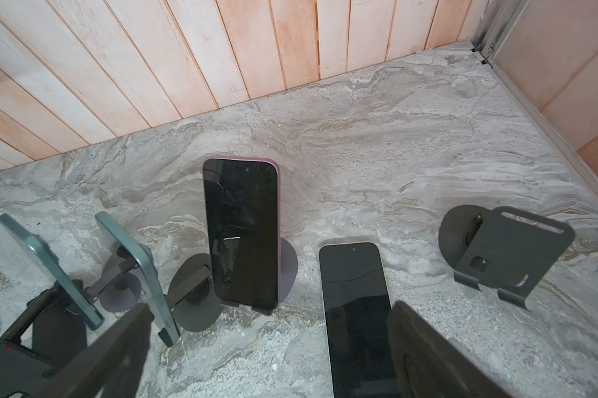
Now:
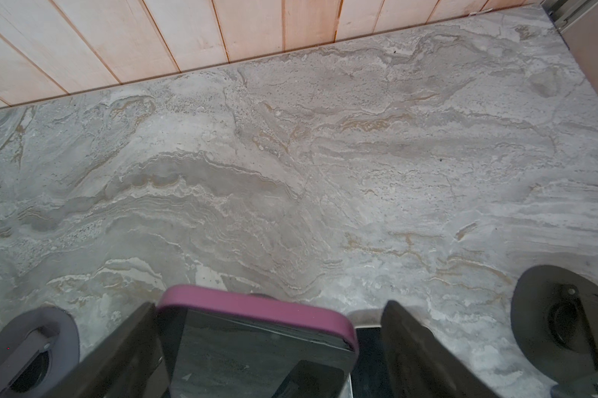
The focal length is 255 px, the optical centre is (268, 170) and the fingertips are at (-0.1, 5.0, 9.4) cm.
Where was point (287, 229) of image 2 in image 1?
[283, 192]
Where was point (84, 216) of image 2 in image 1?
[159, 192]
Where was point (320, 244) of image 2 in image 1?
[304, 200]
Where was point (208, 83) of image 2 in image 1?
[236, 112]
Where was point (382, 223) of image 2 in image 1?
[347, 185]
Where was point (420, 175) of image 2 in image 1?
[374, 154]
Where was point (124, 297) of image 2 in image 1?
[180, 237]
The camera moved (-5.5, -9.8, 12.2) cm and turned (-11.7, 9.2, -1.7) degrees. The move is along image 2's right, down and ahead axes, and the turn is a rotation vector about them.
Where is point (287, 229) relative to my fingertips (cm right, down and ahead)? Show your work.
In image 1: (283, 192)
Lens distortion: small
With the camera's turn undone = (283, 192) rotated by (11.7, -9.2, 1.7) degrees = (242, 139)
Shift in y = 139 - 229 = -90 px
Pixels from centre = 139 - 170 = -31 px
Depth = (focal length · move down - pixels from centre · move ahead) / shift = (255 · (-9.8) - (-31) · 12.2) / (-90) = (-2499 - (-378.2)) / (-90) = -2120.8 / (-90) = 23.6 cm
Right of the camera ≈ 1.7 cm
Down from the camera ≈ 5.1 cm
Offset = (right, down, depth) - fingertips = (1.7, 5.1, 23.6) - (-0.1, 5.0, 9.4) = (1.8, 0.1, 14.2) cm
Between the fingers? no
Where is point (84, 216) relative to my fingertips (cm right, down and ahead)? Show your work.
In image 1: (159, 192)
Lens distortion: small
With the camera's turn undone = (159, 192) rotated by (11.7, -9.2, 1.7) degrees = (106, 135)
Shift in y = 135 - 216 = -81 px
Pixels from centre = 135 - 170 = -35 px
Depth = (focal length · move down - pixels from centre · move ahead) / shift = (255 · (-9.8) - (-35) · 12.2) / (-81) = (-2499 - (-427)) / (-81) = -2072 / (-81) = 25.6 cm
Right of the camera ≈ -18.4 cm
Down from the camera ≈ 4.3 cm
Offset = (right, down, depth) - fingertips = (-18.4, 4.3, 25.6) - (-0.1, 5.0, 9.4) = (-18.3, -0.7, 16.2) cm
Between the fingers? no
